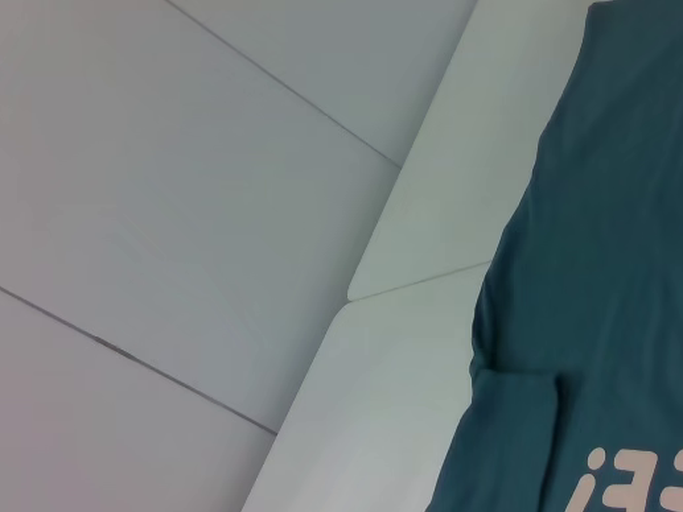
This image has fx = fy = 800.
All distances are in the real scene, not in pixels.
Going straight from the spot at (419, 223) to the spot at (671, 355) covers 465 mm.
Going straight from the spot at (365, 287) to the spot at (550, 251) covers 343 mm.
Going straight from the spot at (407, 94) to the spot at (70, 506) covers 668 mm.
